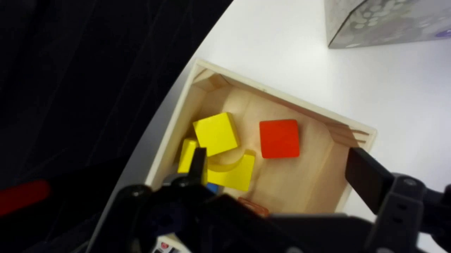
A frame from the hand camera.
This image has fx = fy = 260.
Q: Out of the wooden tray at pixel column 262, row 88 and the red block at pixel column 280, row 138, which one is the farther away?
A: the red block
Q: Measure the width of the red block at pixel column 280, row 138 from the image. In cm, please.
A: 2.9 centimeters
